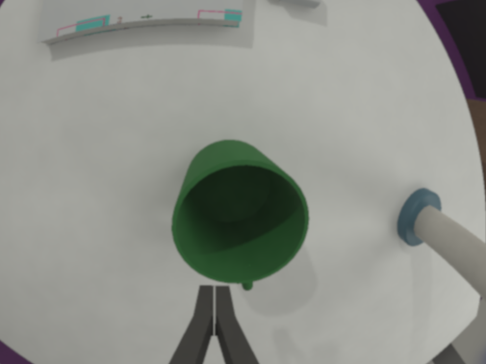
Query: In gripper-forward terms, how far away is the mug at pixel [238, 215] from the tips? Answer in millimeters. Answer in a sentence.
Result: The fingertips would draw even with the mug at pixel [238, 215] after a forward move of 131 mm.
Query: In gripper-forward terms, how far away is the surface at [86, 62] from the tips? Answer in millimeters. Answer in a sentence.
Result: The fingertips would draw even with the surface at [86, 62] after a forward move of 134 mm.
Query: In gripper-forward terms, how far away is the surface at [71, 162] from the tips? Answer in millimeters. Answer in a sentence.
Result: The fingertips would draw even with the surface at [71, 162] after a forward move of 130 mm.
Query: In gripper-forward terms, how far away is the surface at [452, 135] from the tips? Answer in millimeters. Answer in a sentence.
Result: The fingertips would draw even with the surface at [452, 135] after a forward move of 149 mm.
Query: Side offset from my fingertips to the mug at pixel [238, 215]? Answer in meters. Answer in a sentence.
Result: To line the gripper up with the mug at pixel [238, 215], it needs to move 0.024 m to the right.
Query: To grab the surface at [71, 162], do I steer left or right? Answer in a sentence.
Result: The surface at [71, 162] is positioned to the gripper's left.
